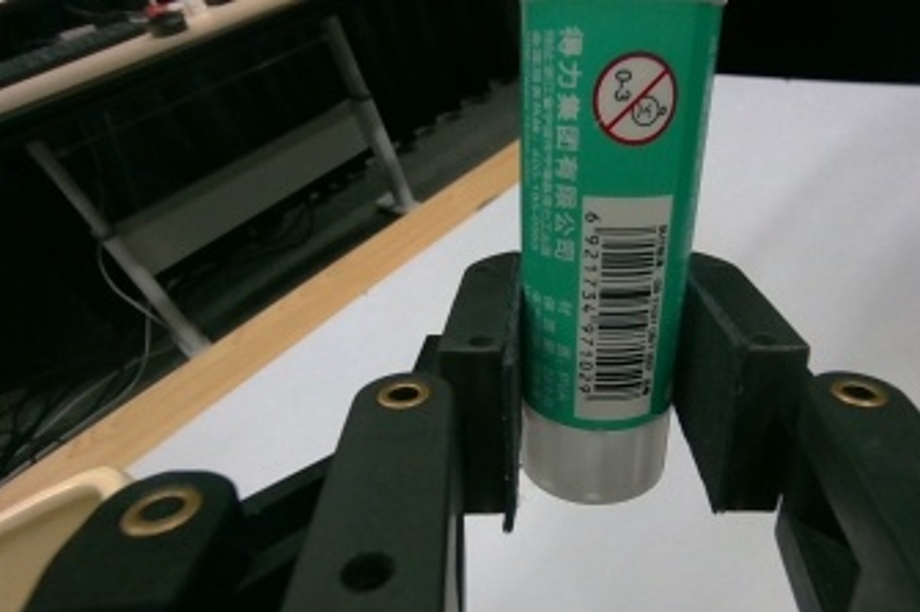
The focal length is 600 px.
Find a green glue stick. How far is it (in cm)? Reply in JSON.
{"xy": [616, 53], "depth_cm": 7.3}
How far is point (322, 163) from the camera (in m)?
1.727
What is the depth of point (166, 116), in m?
1.673
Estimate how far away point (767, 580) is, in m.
0.212
